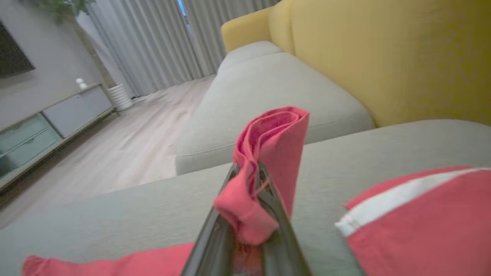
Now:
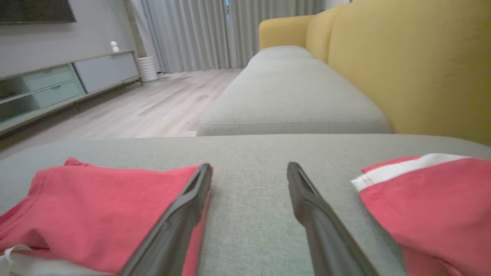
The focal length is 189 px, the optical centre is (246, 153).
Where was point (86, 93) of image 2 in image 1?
[63, 138]
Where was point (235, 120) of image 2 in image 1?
[211, 146]
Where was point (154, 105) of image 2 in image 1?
[134, 135]
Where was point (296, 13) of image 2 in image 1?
[254, 8]
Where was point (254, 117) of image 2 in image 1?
[230, 139]
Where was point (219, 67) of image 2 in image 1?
[192, 78]
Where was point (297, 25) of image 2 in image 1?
[258, 20]
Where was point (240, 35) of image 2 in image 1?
[205, 42]
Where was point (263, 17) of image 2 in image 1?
[223, 20]
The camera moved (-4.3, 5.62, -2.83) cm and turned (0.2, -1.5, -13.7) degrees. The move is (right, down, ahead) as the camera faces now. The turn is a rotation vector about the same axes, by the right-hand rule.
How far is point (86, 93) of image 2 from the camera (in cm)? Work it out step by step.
In image 1: (63, 138)
Lens distortion: too large to triangulate
Depth by eye: about 192.7 cm
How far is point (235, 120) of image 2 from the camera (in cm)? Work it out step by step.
In image 1: (211, 146)
Lens distortion: small
With the camera's turn undone = (211, 146) rotated by (-0.2, 1.5, 13.7) degrees = (219, 139)
Shift in y = 139 - 120 = 19 px
Pixels from centre = 139 - 153 = -14 px
Depth = (focal length * move down - pixels from centre * move ahead) / shift = (189 * 5.62 - (-14) * (-2.83)) / 19 = (1062.18 - 39.62) / 19 = 1022.56 / 19 = 53.8 cm
